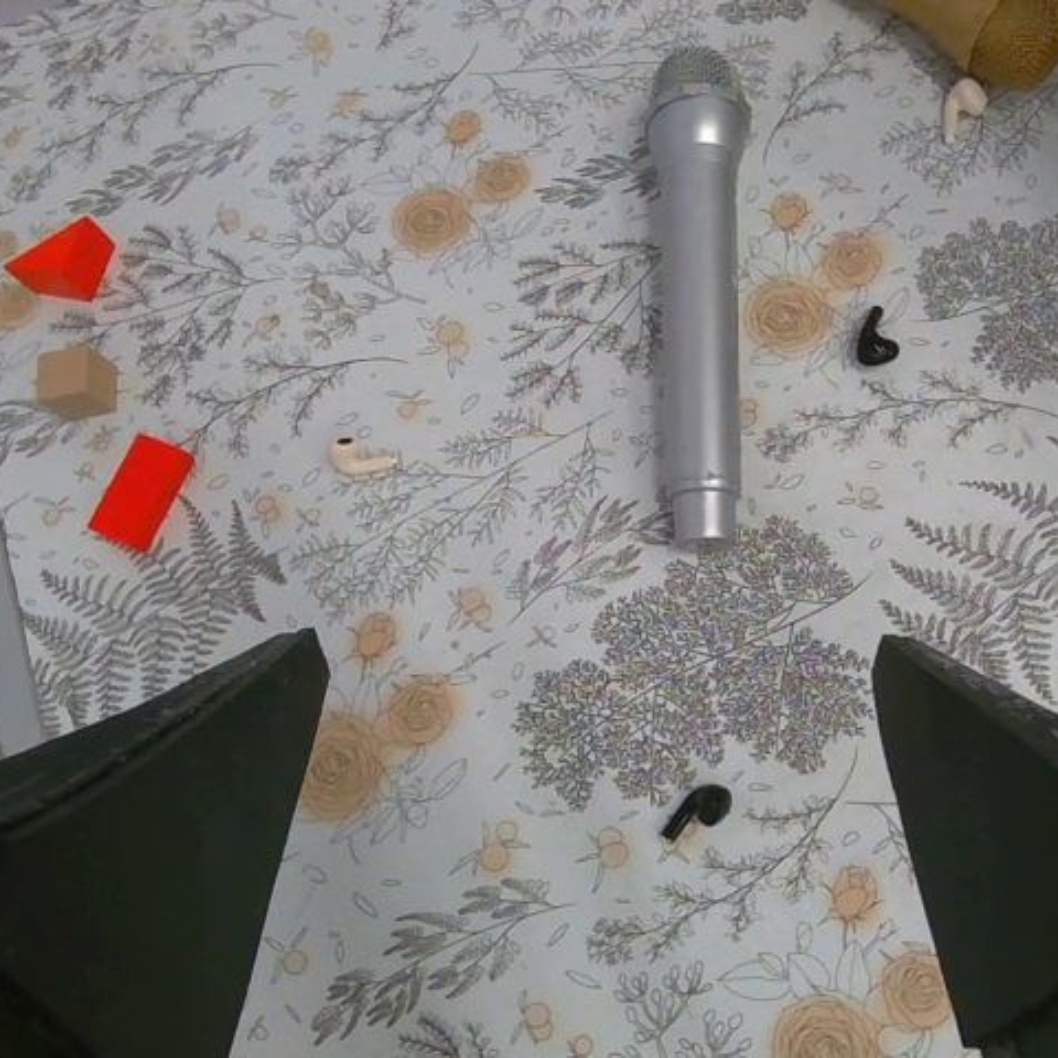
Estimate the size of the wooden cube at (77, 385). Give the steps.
Real size ≈ 3.3 cm
Edges: (77, 347), (77, 417)
Apparent size = 417 − 347 = 70 px
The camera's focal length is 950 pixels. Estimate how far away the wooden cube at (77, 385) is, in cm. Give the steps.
Distance from the camera = focal length × real size / apparent size = 950 × 3.3 / 70 = 44.8 cm
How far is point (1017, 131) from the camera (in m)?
0.448
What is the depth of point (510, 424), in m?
0.432
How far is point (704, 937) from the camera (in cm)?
36.0
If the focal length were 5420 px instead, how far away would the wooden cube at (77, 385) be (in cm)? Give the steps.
Distance from the camera = focal length × real size / apparent size = 5420 × 3.3 / 70 = 255.5 cm
